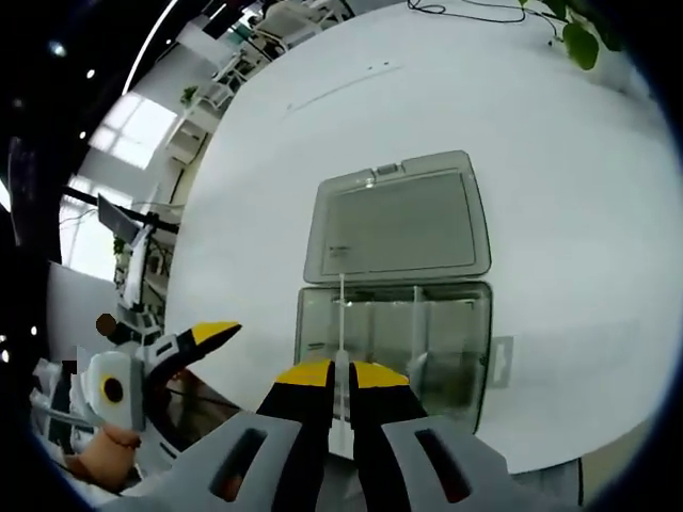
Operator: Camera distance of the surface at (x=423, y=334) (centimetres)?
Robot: About 17.9 centimetres.
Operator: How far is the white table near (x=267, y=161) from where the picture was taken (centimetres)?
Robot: 37.9 centimetres or so.
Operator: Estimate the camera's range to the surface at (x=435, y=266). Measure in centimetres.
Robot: Roughly 16.2 centimetres.
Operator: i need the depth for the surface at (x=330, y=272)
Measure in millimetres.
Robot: Estimated at 209 millimetres.
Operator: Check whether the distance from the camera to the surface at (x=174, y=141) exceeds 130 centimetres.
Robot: Yes
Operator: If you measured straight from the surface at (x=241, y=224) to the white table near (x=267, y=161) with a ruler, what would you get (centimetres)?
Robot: My estimate is 12.8 centimetres.
